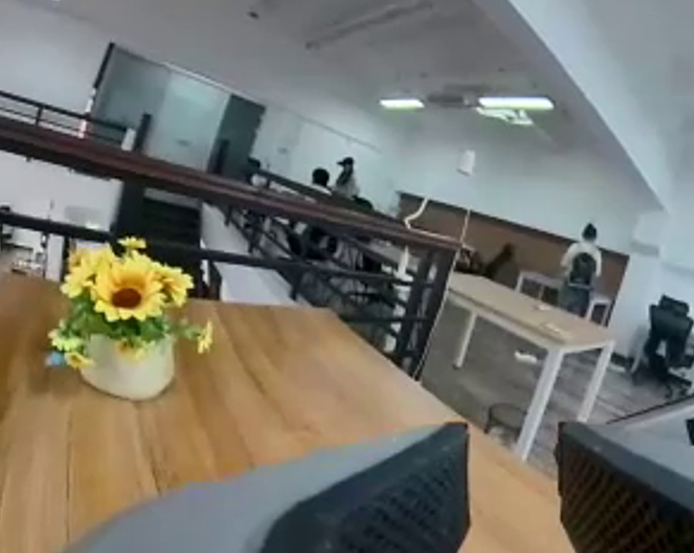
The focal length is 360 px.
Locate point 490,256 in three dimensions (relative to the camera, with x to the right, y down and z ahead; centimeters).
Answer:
(215.3, -30.3, 525.5)

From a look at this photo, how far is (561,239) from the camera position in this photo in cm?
426.0

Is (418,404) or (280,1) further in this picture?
(280,1)

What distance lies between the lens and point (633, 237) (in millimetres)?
3392

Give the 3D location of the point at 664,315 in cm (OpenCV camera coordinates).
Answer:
(298.4, 46.4, 255.5)

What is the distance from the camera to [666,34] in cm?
189.9

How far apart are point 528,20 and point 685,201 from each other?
342.6 cm

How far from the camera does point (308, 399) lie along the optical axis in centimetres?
58.5

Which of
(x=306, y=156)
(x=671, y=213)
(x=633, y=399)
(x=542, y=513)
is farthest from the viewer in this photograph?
(x=306, y=156)

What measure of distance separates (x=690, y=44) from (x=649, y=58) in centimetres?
46.4

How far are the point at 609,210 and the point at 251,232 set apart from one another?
449.6cm

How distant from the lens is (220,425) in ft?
1.573

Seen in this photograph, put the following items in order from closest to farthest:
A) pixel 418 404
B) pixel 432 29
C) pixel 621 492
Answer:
pixel 621 492, pixel 418 404, pixel 432 29

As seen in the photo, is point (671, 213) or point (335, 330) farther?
point (671, 213)

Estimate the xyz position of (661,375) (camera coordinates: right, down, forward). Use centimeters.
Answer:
(316.8, 117.4, 274.2)

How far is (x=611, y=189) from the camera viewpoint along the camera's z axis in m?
3.683

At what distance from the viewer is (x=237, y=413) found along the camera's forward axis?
514 millimetres

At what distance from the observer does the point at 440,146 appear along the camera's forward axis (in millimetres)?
5922

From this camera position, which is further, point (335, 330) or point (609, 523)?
point (335, 330)

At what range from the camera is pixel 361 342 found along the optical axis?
856 mm

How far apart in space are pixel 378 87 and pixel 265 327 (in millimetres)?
6277

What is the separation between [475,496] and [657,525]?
17.23 inches

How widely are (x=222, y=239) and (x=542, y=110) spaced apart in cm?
440.3
